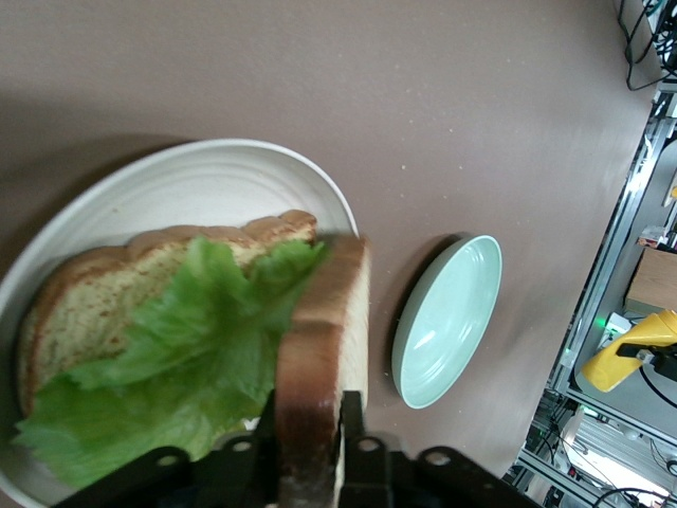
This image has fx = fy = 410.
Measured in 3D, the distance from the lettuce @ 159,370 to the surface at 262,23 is 0.17 m.
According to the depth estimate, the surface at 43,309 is 0.15 m from the camera.
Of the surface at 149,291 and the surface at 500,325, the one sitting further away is the surface at 500,325.
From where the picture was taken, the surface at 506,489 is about 0.10 m away.
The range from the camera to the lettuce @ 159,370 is 0.17 m.
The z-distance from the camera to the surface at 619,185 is 1.18 m.
